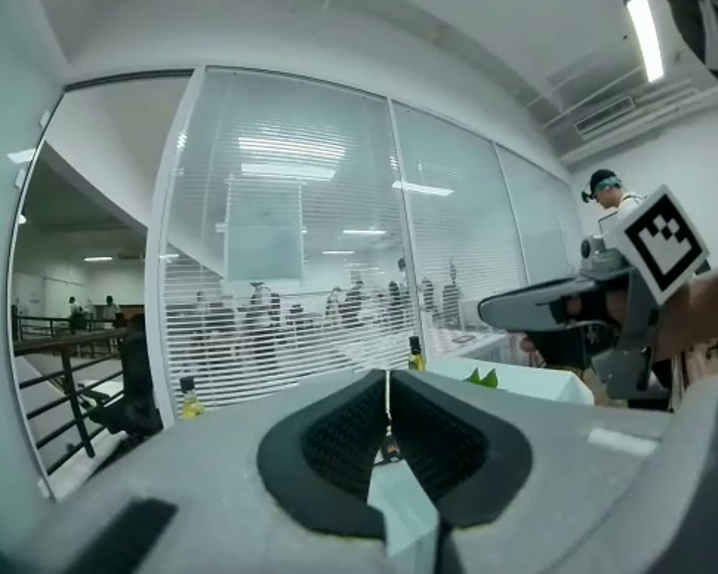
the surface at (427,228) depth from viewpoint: 1.11 m
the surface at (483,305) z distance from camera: 0.17 m
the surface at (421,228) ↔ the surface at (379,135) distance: 0.58 m
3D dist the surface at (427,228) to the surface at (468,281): 0.40 m
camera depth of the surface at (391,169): 1.07 m
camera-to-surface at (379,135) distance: 1.06 m
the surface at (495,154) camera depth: 1.45 m
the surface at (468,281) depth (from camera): 1.19 m
